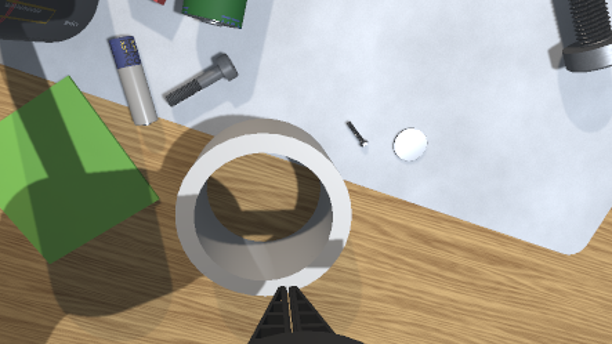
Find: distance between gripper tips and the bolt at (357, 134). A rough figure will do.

approximately 11cm

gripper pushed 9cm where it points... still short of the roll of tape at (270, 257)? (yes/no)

no

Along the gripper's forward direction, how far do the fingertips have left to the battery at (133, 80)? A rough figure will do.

approximately 8cm

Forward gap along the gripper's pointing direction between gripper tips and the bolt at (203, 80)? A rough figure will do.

approximately 9cm

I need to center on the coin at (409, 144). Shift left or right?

right

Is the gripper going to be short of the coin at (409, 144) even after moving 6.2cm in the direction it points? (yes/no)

yes

